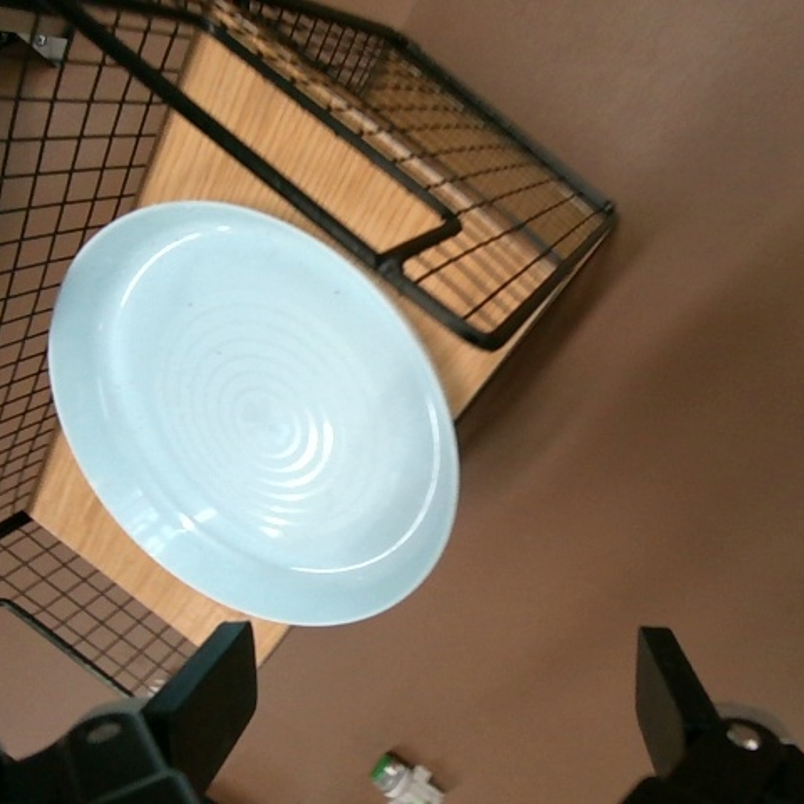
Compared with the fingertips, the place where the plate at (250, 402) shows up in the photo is higher.
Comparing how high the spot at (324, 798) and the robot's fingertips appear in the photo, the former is lower.
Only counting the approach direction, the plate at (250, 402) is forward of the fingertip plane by 9.4cm.
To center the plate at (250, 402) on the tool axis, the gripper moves 8.3cm to the left and 5.0cm up.
